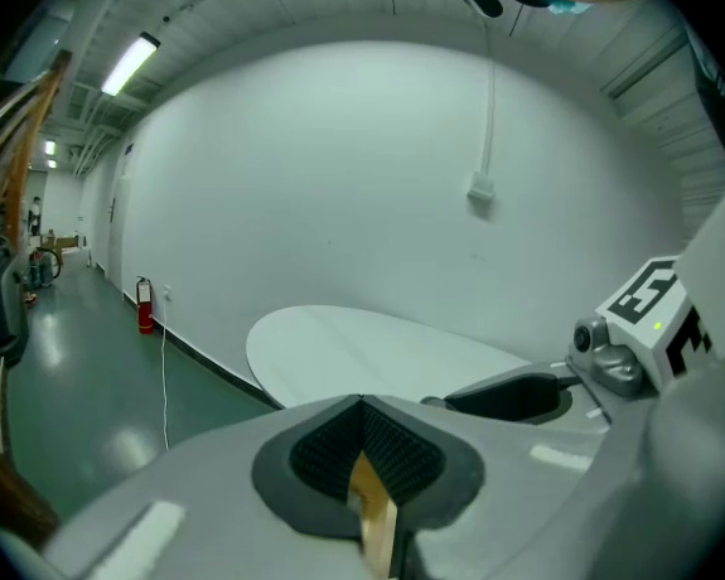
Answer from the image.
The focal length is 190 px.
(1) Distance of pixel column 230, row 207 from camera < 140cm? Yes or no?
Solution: yes
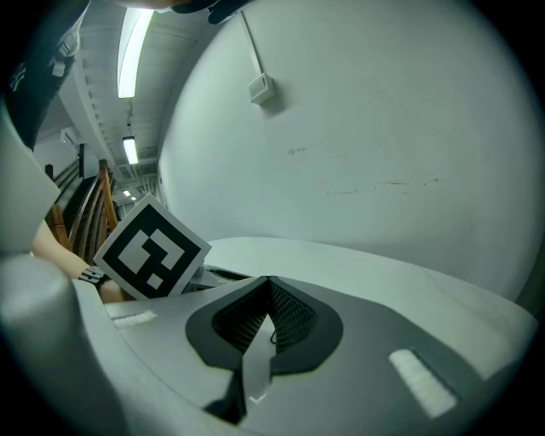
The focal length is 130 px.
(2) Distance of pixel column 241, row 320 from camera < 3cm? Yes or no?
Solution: no
